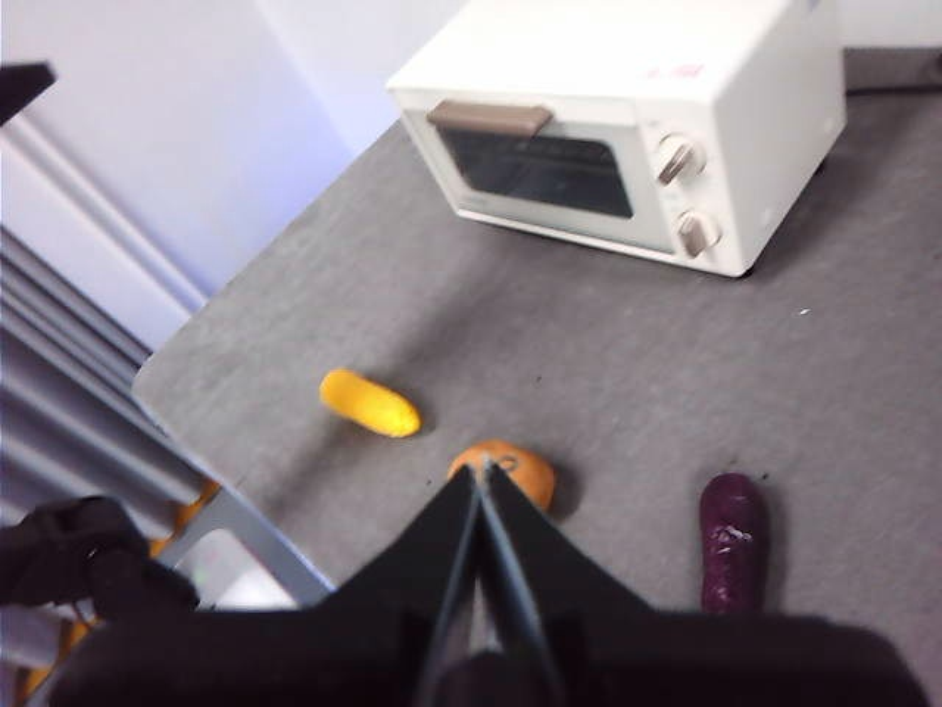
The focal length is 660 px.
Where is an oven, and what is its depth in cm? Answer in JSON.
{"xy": [624, 124], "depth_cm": 51.0}
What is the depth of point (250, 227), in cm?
160.6
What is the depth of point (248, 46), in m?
1.459
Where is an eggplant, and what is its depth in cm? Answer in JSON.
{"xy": [732, 535], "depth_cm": 42.7}
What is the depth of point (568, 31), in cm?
58.4
